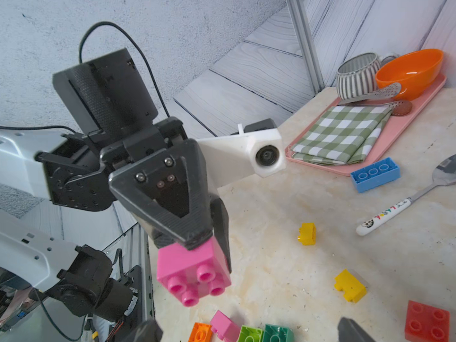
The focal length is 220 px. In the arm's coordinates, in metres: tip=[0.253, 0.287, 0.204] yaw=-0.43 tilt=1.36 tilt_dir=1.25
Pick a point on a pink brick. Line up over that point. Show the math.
Pink brick: at (193, 273)
Spot straight below the gripper: below the image
Gap right in the image ≈ -0.024 m
Gap up in the image ≈ 0.021 m
Image right, in the arm's axes = (cos(yaw), sin(yaw)) = (cos(-0.43), sin(-0.43)) = (0.909, -0.417)
Image up, in the arm's axes = (-sin(yaw), cos(yaw)) = (0.417, 0.909)
Move = gap right * image right + gap up * image up = -0.024 * (0.909, -0.417) + 0.021 * (0.417, 0.909) = (-0.013, 0.029) m
New position = tip + move = (0.253, 0.287) + (-0.013, 0.029) = (0.240, 0.316) m
Length of the move = sqrt((-0.013)^2 + 0.029^2) = 0.032 m
Lined up before the move (within 0.02 m)? 0.032 >= 0.02, so no
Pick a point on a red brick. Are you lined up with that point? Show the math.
Red brick: at (427, 327)
Spot straight below the gripper: below the image
Gap right in the image ≈ 0.097 m
Gap up in the image ≈ 0.046 m
Image right, in the arm's axes = (cos(yaw), sin(yaw)) = (cos(-0.43), sin(-0.43)) = (0.909, -0.417)
Image up, in the arm's axes = (-sin(yaw), cos(yaw)) = (0.417, 0.909)
Move = gap right * image right + gap up * image up = 0.097 * (0.909, -0.417) + 0.046 * (0.417, 0.909) = (0.107, 0.001) m
New position = tip + move = (0.253, 0.287) + (0.107, 0.001) = (0.360, 0.288) m
Length of the move = sqrt(0.107^2 + 0.001^2) = 0.107 m
Lined up (within 0.02 m)? 0.107 >= 0.02, so no
